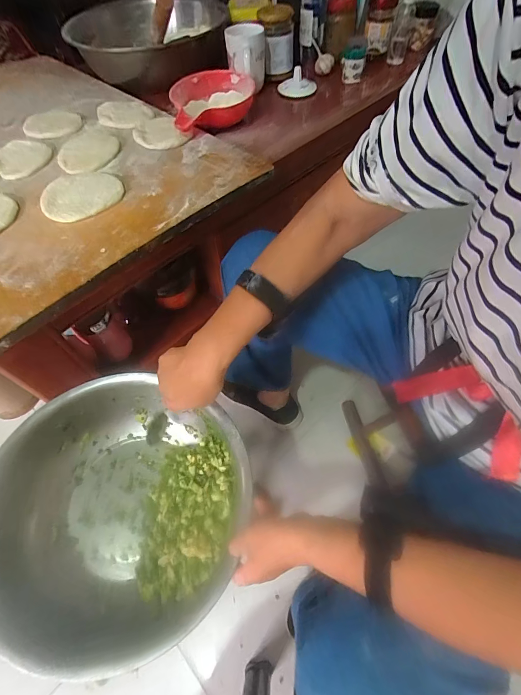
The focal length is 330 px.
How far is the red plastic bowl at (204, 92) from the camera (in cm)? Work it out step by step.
Endpoints: (168, 97), (253, 97)
Physical size: about 16.8 cm
Size in pixels = 253 - 168 = 85 px
Distance = focal length * physical size / size in pixels = 330 * 16.8 / 85 = 65.2 cm
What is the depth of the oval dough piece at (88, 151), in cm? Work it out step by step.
Endpoints: (61, 169), (116, 136)
Physical size: about 11.3 cm
Size in pixels = sqrt((116 - 61)^2 + (169 - 136)^2) = 64 px
Distance = focal length * physical size / size in pixels = 330 * 11.3 / 64 = 58.3 cm
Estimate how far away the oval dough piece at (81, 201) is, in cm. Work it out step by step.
Endpoints: (40, 207), (123, 184)
Physical size: about 13.4 cm
Size in pixels = sqrt((123 - 40)^2 + (207 - 184)^2) = 86 px
Distance = focal length * physical size / size in pixels = 330 * 13.4 / 86 = 51.4 cm
